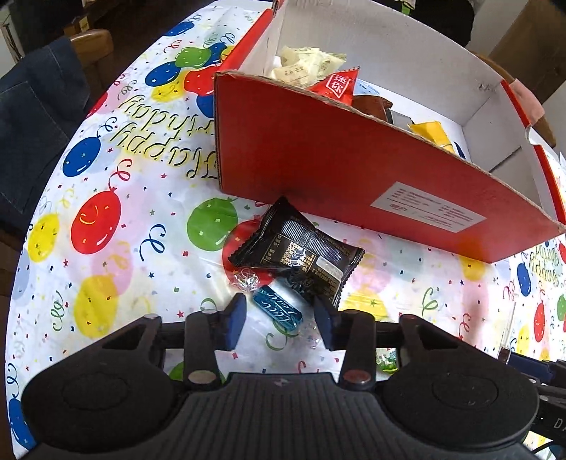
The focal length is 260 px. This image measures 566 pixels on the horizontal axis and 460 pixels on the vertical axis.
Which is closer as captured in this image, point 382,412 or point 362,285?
point 382,412

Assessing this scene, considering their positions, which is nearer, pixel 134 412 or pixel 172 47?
pixel 134 412

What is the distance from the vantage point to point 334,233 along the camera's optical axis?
0.195 metres

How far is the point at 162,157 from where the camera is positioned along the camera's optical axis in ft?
0.643

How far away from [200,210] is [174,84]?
0.156 metres

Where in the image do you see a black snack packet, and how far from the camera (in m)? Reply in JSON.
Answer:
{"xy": [301, 255], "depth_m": 0.162}

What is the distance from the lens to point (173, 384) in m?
0.055

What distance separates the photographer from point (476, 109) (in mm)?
252

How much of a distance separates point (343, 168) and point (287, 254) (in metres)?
0.061

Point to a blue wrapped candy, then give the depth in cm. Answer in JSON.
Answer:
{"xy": [278, 310], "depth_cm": 16.8}

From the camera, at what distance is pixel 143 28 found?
1.397 metres

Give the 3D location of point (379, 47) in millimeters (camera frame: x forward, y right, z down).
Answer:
(230, 113, -215)

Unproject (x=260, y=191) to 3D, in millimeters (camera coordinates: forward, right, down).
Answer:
(180, -13, -30)

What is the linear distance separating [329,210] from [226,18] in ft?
1.097

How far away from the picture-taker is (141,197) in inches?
7.13

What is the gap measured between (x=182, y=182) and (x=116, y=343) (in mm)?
143

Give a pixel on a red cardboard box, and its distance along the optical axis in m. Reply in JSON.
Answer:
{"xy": [318, 155], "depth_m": 0.131}

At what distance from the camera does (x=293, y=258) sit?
0.526 feet

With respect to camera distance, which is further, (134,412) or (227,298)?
(227,298)

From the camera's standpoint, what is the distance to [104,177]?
0.600ft
